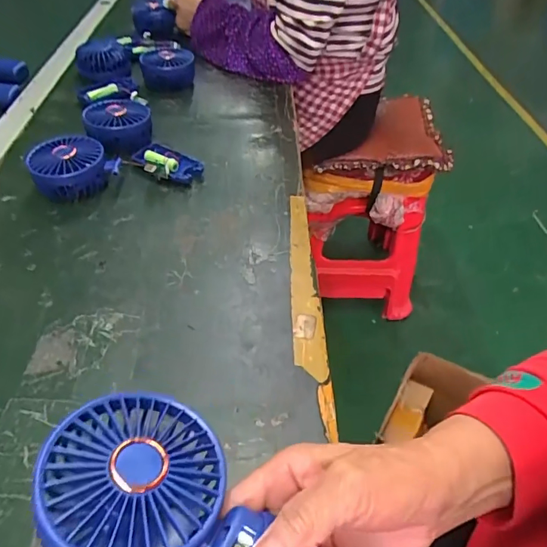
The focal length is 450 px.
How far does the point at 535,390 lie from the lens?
29.1 cm

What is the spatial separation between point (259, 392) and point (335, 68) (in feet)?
2.275

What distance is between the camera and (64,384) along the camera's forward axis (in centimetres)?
36.8

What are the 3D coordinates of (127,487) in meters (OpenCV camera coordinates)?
(-0.067, 0.098, 0.206)

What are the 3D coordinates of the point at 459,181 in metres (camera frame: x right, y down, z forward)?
(0.711, -0.352, 1.730)

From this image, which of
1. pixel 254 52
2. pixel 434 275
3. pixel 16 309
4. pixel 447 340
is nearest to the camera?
pixel 16 309

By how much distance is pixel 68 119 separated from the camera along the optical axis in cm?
68.1

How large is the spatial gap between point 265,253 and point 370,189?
2.042 feet

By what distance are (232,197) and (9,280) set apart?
0.250 m

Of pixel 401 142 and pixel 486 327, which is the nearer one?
pixel 401 142

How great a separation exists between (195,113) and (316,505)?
1.952 feet

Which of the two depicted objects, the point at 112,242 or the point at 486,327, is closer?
the point at 112,242

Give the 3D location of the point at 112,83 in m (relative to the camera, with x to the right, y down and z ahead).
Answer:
(-0.245, -0.289, 0.685)

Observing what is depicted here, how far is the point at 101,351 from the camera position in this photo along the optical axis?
39.0 cm

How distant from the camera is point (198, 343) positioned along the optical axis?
39.8 centimetres

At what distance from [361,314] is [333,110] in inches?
23.88

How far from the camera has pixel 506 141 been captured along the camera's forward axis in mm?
1854

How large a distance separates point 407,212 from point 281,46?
523 millimetres

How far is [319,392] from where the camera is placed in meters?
0.369

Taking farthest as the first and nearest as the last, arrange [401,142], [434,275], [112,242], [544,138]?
[544,138] > [434,275] > [401,142] > [112,242]

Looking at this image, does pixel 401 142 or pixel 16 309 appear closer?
pixel 16 309

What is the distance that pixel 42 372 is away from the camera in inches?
14.75

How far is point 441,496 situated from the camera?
0.231 m
